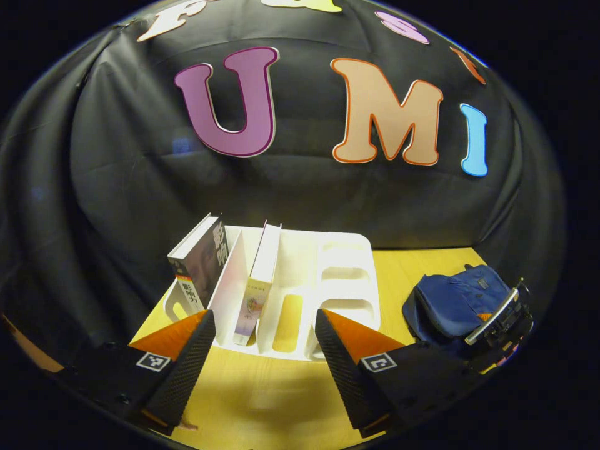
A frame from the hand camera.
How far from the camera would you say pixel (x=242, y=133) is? I'd estimate 38.8 centimetres.
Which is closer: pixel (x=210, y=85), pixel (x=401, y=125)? It looks like pixel (x=210, y=85) is nearer.
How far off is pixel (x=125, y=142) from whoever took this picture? The camera is 32.9 centimetres from pixel (x=125, y=142).
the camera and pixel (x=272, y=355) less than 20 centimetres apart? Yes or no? No.
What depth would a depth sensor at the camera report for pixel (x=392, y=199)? Close to 51.9 centimetres.
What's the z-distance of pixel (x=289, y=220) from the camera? Maybe 56.1 centimetres.
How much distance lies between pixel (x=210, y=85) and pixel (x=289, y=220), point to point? That's roughly 45.2 centimetres.
